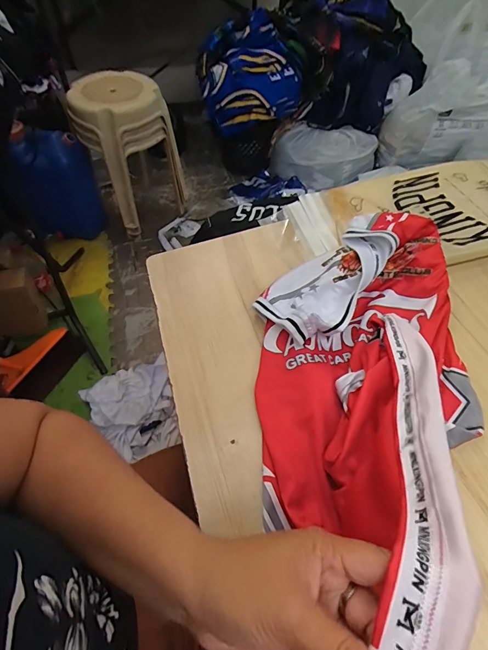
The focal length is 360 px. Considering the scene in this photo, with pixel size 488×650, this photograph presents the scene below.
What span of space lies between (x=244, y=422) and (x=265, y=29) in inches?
64.37

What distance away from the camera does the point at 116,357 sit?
4.110ft

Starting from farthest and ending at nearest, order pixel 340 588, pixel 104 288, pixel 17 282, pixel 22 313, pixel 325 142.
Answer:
pixel 325 142 > pixel 104 288 > pixel 22 313 > pixel 17 282 > pixel 340 588

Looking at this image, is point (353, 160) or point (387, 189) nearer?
point (387, 189)

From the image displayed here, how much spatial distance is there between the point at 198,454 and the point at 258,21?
168.5 centimetres

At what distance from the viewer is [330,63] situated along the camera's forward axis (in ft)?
4.982

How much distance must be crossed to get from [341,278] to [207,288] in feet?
0.696

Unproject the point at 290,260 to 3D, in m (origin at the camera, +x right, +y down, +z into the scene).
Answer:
(0.076, -0.104, 0.579)

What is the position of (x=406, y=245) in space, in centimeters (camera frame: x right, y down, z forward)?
(23.1, -11.4, 51.1)

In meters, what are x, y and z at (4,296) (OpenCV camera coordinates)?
(-0.672, -0.079, 1.003)

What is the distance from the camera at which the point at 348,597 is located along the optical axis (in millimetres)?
200

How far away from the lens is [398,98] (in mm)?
1680

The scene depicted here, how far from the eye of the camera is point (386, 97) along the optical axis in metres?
1.652

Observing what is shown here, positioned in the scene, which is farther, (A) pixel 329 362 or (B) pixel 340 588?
(A) pixel 329 362

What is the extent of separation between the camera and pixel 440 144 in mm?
1656

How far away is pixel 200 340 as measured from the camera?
0.524 metres

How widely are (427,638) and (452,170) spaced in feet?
2.298

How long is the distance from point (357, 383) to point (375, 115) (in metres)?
1.705

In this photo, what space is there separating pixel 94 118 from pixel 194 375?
1246 mm

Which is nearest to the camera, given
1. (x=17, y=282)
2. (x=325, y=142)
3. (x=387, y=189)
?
(x=387, y=189)

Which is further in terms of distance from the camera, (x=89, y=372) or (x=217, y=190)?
(x=217, y=190)

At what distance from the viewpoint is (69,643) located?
0.210 m

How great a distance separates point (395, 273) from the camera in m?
0.511
